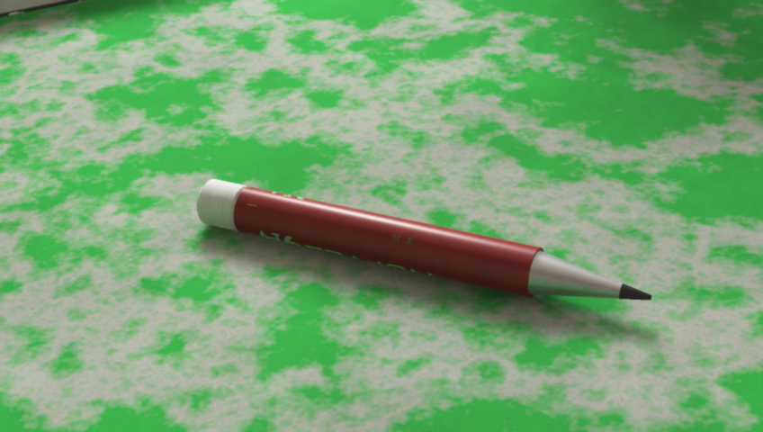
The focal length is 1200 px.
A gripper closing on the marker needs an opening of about 0.5 inches.
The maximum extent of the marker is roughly 5.2 inches.
